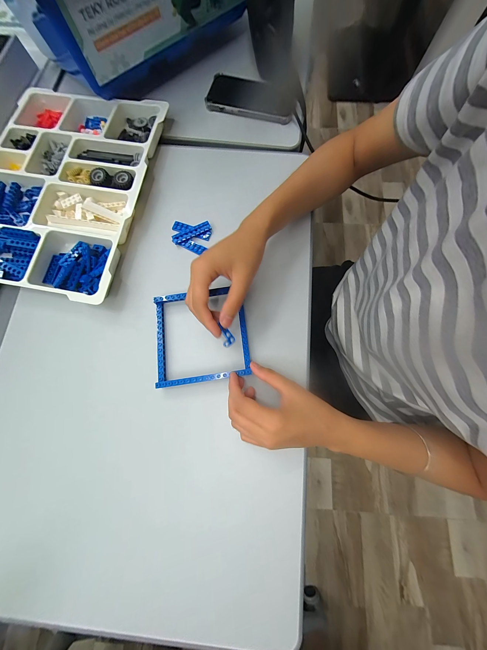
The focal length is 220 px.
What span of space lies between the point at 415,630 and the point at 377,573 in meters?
0.176

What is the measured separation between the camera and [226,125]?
41.7cm

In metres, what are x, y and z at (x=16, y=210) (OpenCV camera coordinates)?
(-0.370, -0.187, 0.360)

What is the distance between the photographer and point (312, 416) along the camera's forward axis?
24.2 cm

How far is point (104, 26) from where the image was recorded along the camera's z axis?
1.045 ft

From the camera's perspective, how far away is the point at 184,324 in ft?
1.070

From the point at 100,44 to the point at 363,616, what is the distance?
1.522m

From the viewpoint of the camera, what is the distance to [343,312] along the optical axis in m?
0.412

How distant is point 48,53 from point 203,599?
0.940m

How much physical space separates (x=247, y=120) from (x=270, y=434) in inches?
20.95

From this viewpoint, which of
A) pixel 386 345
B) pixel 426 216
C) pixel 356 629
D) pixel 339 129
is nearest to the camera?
pixel 426 216

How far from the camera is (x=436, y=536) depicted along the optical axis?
759 mm

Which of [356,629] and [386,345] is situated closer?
[386,345]

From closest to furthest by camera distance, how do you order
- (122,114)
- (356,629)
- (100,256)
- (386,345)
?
(386,345), (100,256), (122,114), (356,629)

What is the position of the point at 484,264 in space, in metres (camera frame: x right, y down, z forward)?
(0.201, -0.051, 0.184)

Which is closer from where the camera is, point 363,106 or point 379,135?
point 379,135

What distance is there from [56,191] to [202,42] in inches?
15.82

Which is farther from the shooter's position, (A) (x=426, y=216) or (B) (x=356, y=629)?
(B) (x=356, y=629)

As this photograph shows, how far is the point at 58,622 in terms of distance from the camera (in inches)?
9.51

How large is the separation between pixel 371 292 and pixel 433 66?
238 millimetres

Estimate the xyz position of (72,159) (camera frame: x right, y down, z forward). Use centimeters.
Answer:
(-27.5, -26.7, 35.5)

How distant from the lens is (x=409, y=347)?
0.820 ft

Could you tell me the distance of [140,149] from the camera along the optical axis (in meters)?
0.365
